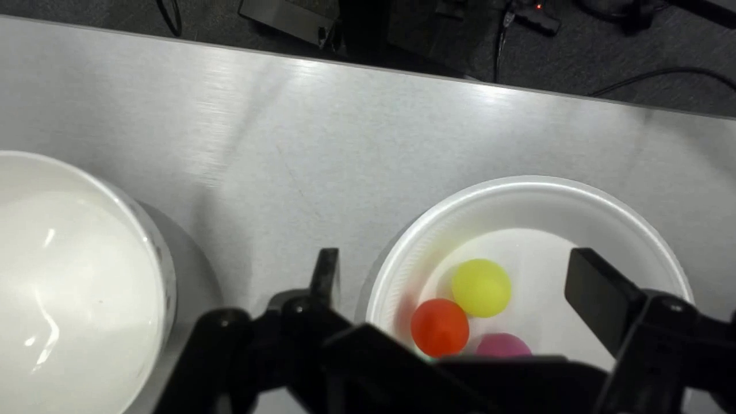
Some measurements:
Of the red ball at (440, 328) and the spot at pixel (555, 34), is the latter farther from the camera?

Yes.

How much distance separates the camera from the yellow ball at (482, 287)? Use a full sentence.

The yellow ball at (482, 287) is at a depth of 27.6 centimetres.

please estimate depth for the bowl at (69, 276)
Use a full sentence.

From the viewpoint of this photo, the bowl at (69, 276) is 30.1 centimetres away.

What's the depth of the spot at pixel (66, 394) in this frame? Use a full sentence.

Seen from the camera, the spot at pixel (66, 394) lies at a depth of 28.8 centimetres.

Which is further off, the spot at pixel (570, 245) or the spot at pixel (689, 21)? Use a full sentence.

Seen from the camera, of the spot at pixel (570, 245) and the spot at pixel (689, 21) the further one is the spot at pixel (689, 21).

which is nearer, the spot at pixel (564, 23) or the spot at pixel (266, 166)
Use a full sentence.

Checking the spot at pixel (564, 23) against the spot at pixel (266, 166), the one with less depth is the spot at pixel (266, 166).

